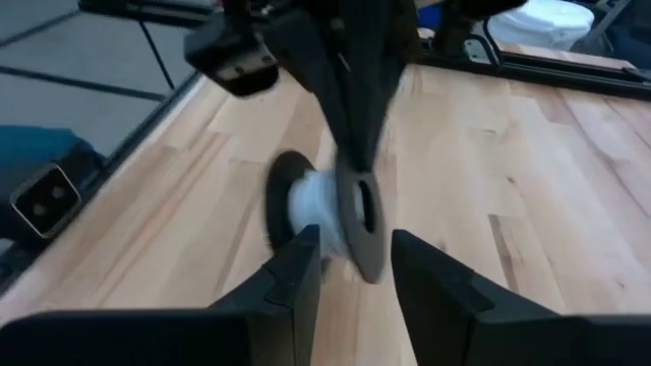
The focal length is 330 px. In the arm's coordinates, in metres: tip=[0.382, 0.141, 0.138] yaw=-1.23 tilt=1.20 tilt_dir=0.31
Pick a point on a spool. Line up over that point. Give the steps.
Spool: at (323, 215)
Spot straight below the gripper: below the picture
Offset right in the picture ≈ -0.011 m
Offset up in the picture ≈ 0.026 m
Picture right, in the arm's axes = (cos(yaw), sin(yaw)) = (cos(-1.23), sin(-1.23)) = (0.334, -0.942)
Picture up, in the arm's axes = (-sin(yaw), cos(yaw)) = (0.942, 0.334)
Move = offset right × picture right + offset up × picture up = -0.011 × (0.334, -0.942) + 0.026 × (0.942, 0.334) = (0.021, 0.019) m
Goal = tip + move = (0.382, 0.141) + (0.021, 0.019) = (0.403, 0.160) m
Length of the move = √(0.021² + 0.019²) = 0.028 m
Already lined up (within 0.02 m)? 0.028 ≥ 0.02, so no
